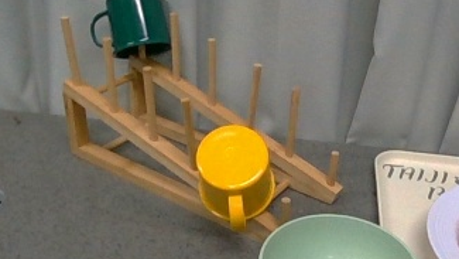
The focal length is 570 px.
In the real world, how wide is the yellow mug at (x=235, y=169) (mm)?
About 69 millimetres.
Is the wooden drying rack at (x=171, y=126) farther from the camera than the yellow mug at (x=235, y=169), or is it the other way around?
It's the wooden drying rack.
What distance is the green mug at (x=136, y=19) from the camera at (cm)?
I'd say 67.8 centimetres.
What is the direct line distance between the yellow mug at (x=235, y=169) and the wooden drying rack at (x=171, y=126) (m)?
It comes to 0.273 metres.
